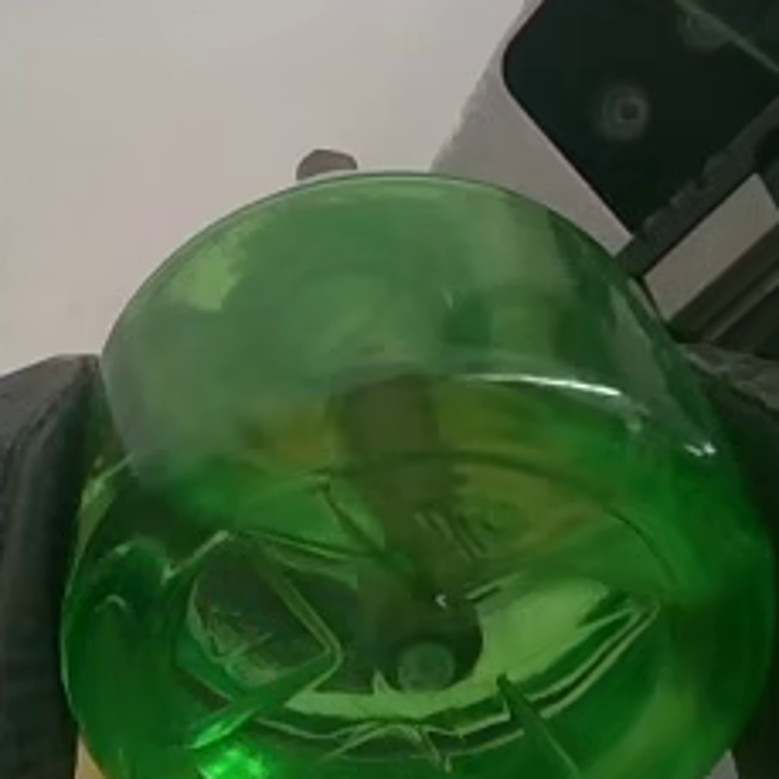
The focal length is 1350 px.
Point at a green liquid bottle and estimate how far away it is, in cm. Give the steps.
Pixel: (413, 559)
Opposite edges: (76, 527), (769, 551)
Apparent span = sqrt((769 - 76)**2 + (551 - 527)**2) = 693 px
Physical span ~ 4.1 cm
Depth = focal length * physical span / apparent span = 1350 * 4.1 / 693 = 8.0 cm
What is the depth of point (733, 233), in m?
0.140
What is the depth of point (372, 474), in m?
0.076
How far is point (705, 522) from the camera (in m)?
0.076
